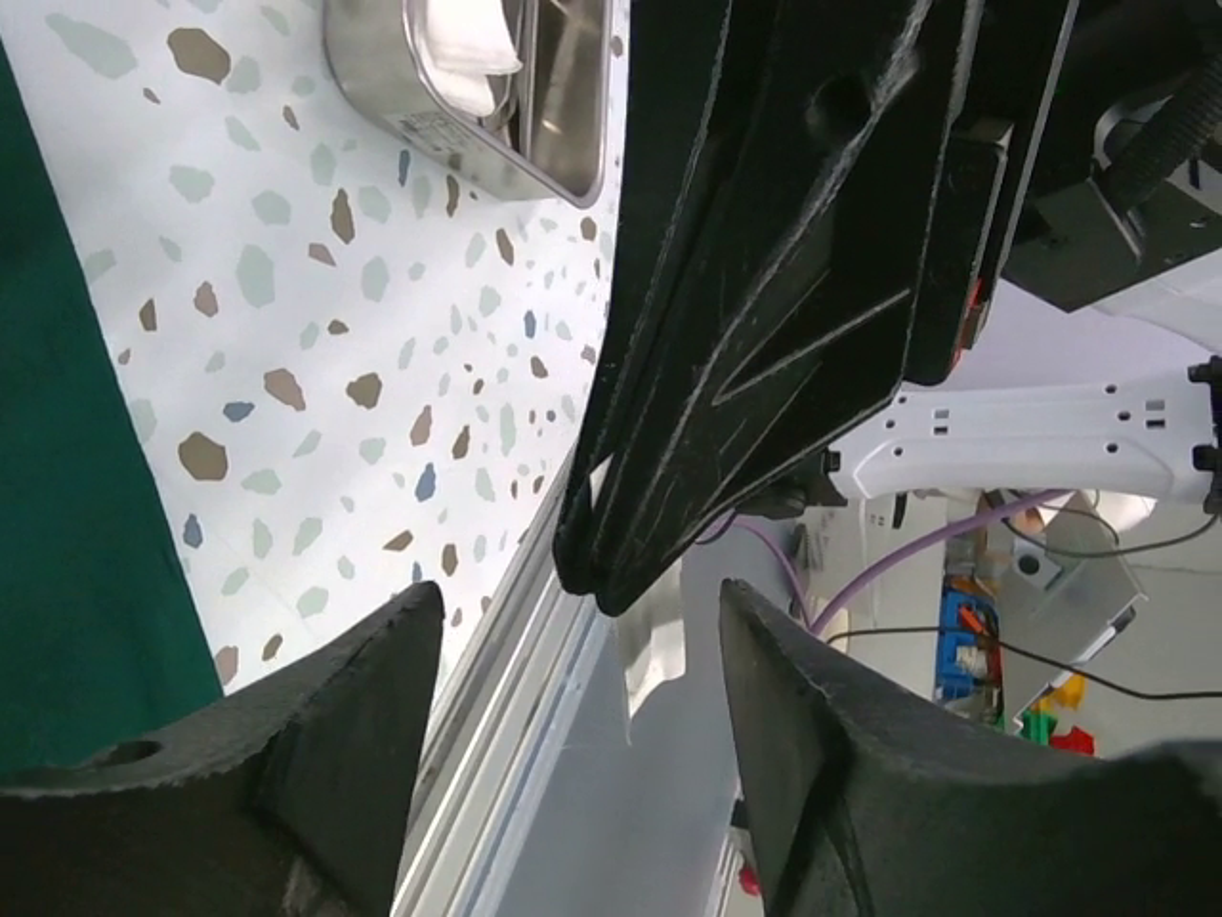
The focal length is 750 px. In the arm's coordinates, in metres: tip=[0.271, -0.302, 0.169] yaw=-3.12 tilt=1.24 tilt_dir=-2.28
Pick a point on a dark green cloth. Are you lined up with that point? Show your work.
Dark green cloth: pixel (104, 650)
Spot straight below the gripper: (121, 530)
Gap right in the picture: about -0.006 m
Gap up in the picture: about -0.035 m
Picture right, in the arm's axes = (cos(yaw), sin(yaw)) = (cos(-3.12), sin(-3.12)) = (-1.000, -0.022)
Picture up, in the arm's axes = (-sin(yaw), cos(yaw)) = (0.022, -1.000)
Move = gap right * picture right + gap up * picture up = -0.006 * (-1.000, -0.022) + (-0.035) * (0.022, -1.000) = (0.005, 0.035) m
Goal = tip + move = (0.271, -0.302) + (0.005, 0.035) = (0.276, -0.267) m
Distance to move = sqrt(0.005^2 + 0.035^2) = 0.035 m
Lined up (within 0.02 m)? 0.035 >= 0.02, so no
